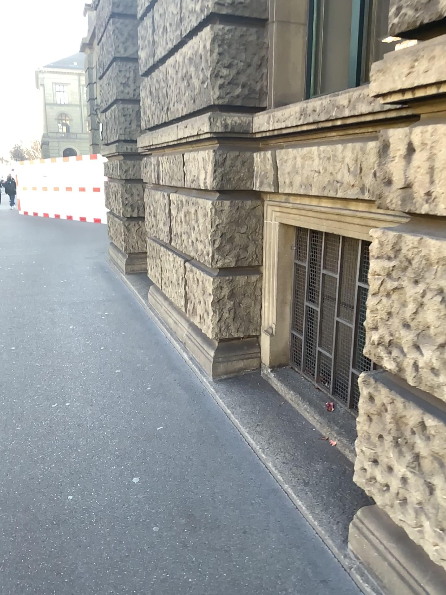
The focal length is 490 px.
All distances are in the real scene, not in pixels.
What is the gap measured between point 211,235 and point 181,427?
4.18ft

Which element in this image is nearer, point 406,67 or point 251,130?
point 406,67

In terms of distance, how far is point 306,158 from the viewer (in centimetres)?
262

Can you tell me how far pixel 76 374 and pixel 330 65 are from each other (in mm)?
2783

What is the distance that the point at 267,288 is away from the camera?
10.9 feet

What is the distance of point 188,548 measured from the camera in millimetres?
2006

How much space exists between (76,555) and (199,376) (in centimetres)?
173

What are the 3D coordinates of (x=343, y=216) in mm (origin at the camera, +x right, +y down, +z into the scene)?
(581, -357, 2350)

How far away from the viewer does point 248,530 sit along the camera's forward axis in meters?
2.09

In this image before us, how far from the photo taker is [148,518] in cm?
218

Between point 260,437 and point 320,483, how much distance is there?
0.51 meters

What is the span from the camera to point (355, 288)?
2570 mm

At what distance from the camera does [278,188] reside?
299 centimetres

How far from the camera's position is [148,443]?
276cm

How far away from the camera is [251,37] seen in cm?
301

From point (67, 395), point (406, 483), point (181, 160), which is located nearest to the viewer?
point (406, 483)

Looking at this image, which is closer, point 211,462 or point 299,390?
point 211,462

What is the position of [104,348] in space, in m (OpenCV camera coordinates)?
(-1.01, 0.50, 4.24)

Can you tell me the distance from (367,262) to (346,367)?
30.2 inches

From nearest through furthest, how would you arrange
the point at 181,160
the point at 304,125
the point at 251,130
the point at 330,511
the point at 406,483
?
the point at 406,483, the point at 330,511, the point at 304,125, the point at 251,130, the point at 181,160

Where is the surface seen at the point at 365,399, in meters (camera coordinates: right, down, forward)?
(0.51, 0.39, 1.75)

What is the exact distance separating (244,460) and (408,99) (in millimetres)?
1878
